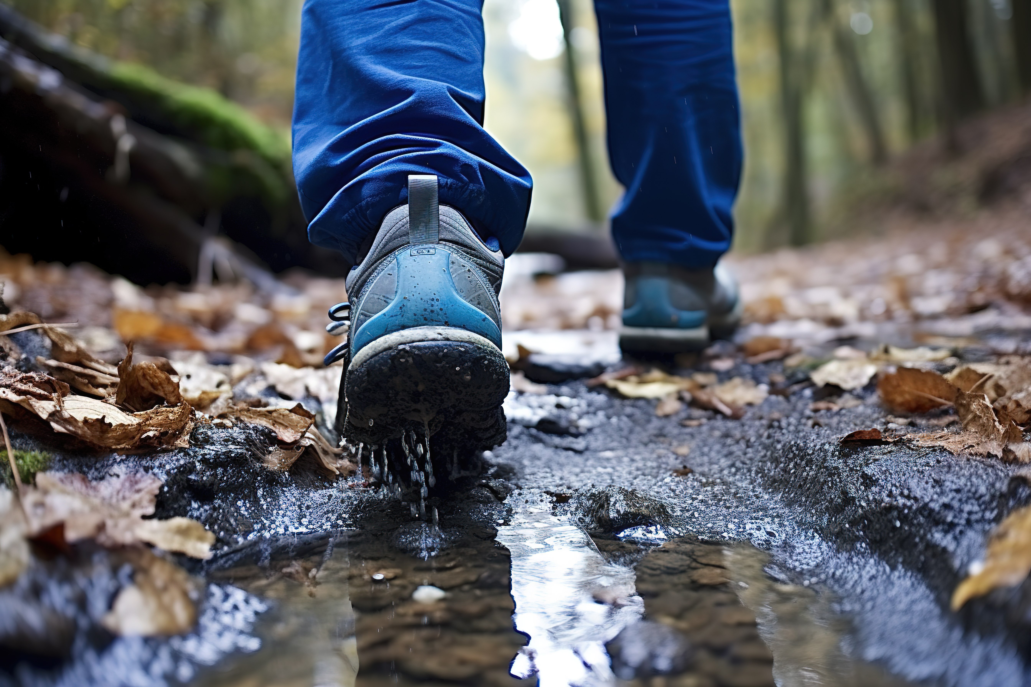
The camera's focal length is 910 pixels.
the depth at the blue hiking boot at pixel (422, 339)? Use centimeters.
50.3
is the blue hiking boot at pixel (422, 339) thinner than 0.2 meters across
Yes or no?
Yes.
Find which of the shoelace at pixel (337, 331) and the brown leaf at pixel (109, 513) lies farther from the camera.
shoelace
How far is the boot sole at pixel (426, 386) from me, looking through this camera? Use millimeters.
511
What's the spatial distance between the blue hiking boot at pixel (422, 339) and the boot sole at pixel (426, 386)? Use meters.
0.028
